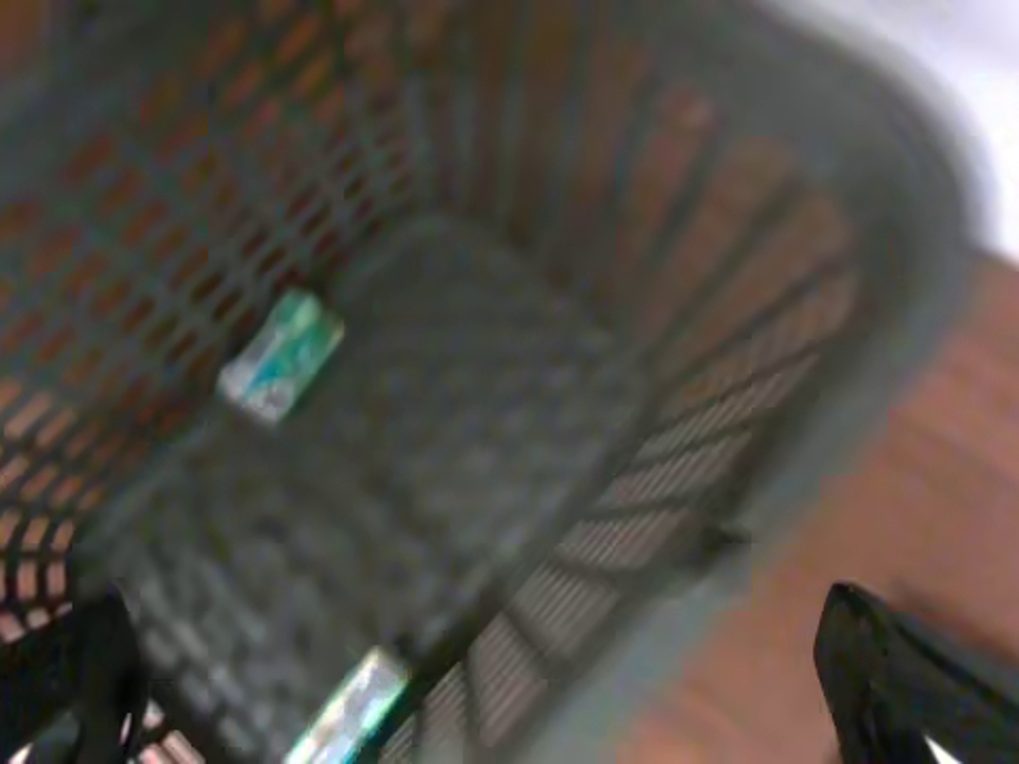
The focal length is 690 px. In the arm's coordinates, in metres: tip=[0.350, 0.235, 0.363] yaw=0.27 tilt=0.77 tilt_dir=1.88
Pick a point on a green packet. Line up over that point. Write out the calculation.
Green packet: pixel (264, 378)
Spot straight below the gripper: (494, 609)
Gap right in the picture ~ -0.139 m
Gap up in the picture ~ 0.130 m
Picture right, in the arm's axes = (cos(yaw), sin(yaw)) = (cos(0.27), sin(0.27)) = (0.964, 0.267)
Picture up, in the arm's axes = (-sin(yaw), cos(yaw)) = (-0.267, 0.964)
Move = gap right * picture right + gap up * picture up = -0.139 * (0.964, 0.267) + 0.130 * (-0.267, 0.964) = (-0.169, 0.088) m
Target = tip + move = (0.350, 0.235) + (-0.169, 0.088) = (0.181, 0.323) m
Distance to move = sqrt((-0.169)**2 + 0.088**2) = 0.191 m
Lined up before moving (within 0.02 m)? 0.191 >= 0.02, so no
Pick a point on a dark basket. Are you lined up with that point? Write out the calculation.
Dark basket: pixel (614, 204)
Spot straight below the gripper: (494, 609)
Gap right in the picture ~ 0.060 m
Gap up in the picture ~ 0.196 m
Picture right, in the arm's axes = (cos(yaw), sin(yaw)) = (cos(0.27), sin(0.27)) = (0.964, 0.267)
Picture up, in the arm's axes = (-sin(yaw), cos(yaw)) = (-0.267, 0.964)
Move = gap right * picture right + gap up * picture up = 0.060 * (0.964, 0.267) + 0.196 * (-0.267, 0.964) = (0.006, 0.205) m
Target = tip + move = (0.350, 0.235) + (0.006, 0.205) = (0.356, 0.440) m
Distance to move = sqrt(0.006**2 + 0.205**2) = 0.205 m
Lined up (within 0.02 m)? 0.205 >= 0.02, so no
